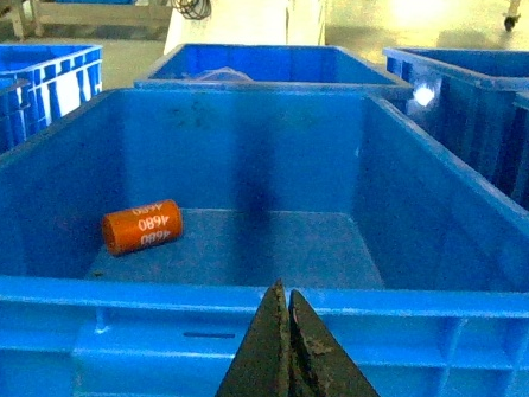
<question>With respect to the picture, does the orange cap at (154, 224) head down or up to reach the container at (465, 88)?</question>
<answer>up</answer>
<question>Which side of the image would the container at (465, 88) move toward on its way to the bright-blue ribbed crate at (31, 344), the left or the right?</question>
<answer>left</answer>
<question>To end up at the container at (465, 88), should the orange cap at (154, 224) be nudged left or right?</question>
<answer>right</answer>
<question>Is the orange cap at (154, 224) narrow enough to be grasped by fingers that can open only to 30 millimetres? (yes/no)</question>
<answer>no</answer>
